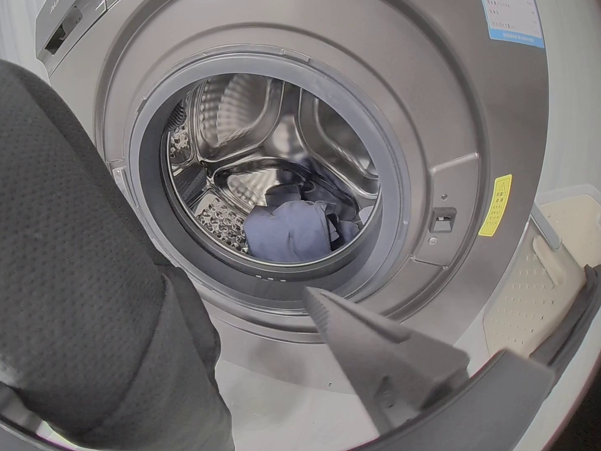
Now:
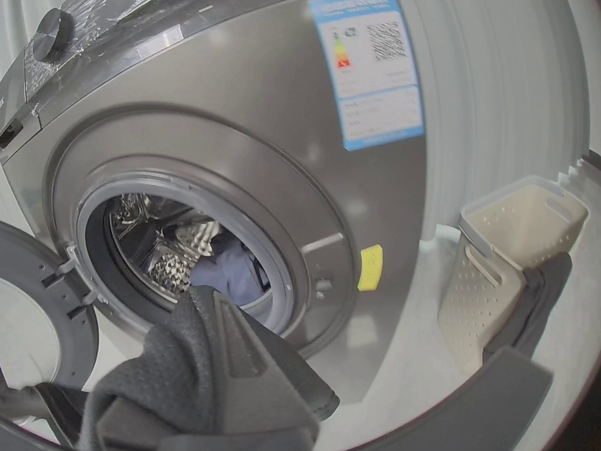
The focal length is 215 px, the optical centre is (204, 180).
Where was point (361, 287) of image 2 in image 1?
[482, 233]
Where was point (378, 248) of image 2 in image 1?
[509, 180]
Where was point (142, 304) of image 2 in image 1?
[192, 247]
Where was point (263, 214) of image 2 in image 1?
[395, 110]
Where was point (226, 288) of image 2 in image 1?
[286, 241]
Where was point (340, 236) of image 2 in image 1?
[475, 155]
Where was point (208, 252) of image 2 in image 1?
[264, 203]
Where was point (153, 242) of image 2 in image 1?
[202, 188]
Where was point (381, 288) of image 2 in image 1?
[496, 239]
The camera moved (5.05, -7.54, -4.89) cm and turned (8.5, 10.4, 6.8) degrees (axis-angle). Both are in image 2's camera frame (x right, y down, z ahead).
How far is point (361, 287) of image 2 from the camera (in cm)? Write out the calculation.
Match in image 1: (482, 233)
Lens distortion: too large to triangulate
Estimated depth ~ 17.5 cm
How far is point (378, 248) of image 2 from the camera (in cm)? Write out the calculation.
Match in image 1: (509, 180)
Lens distortion: too large to triangulate
Estimated depth ~ 15.8 cm
